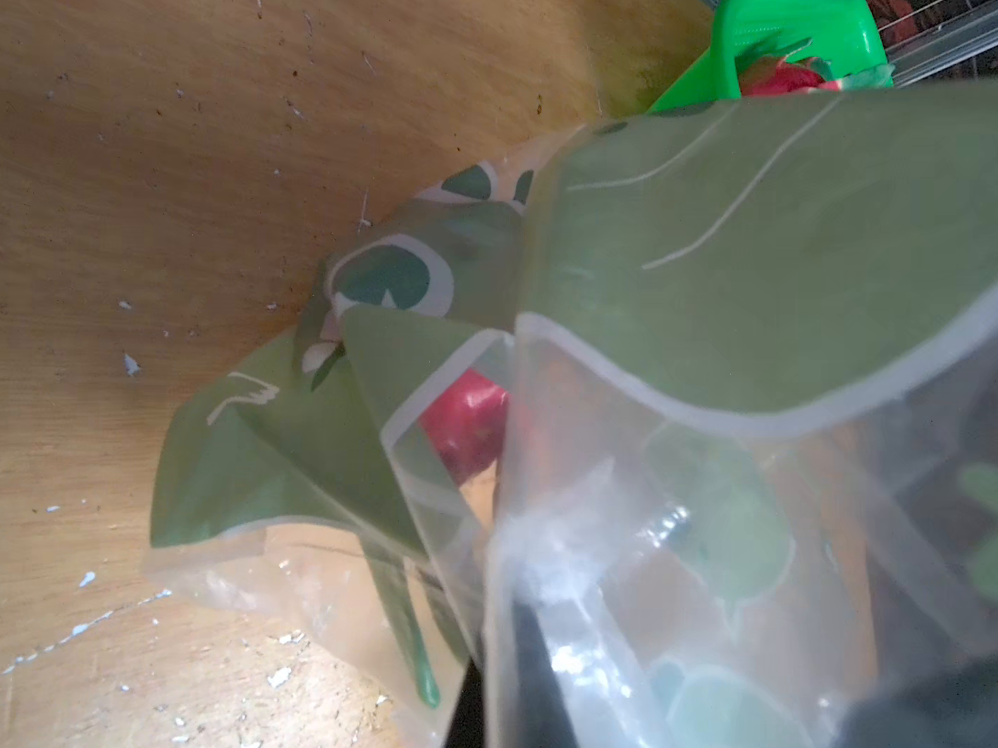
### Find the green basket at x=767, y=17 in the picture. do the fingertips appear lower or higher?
Lower

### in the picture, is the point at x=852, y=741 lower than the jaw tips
Yes

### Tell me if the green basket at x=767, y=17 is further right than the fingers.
Yes

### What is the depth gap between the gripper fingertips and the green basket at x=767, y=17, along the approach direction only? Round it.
35 cm

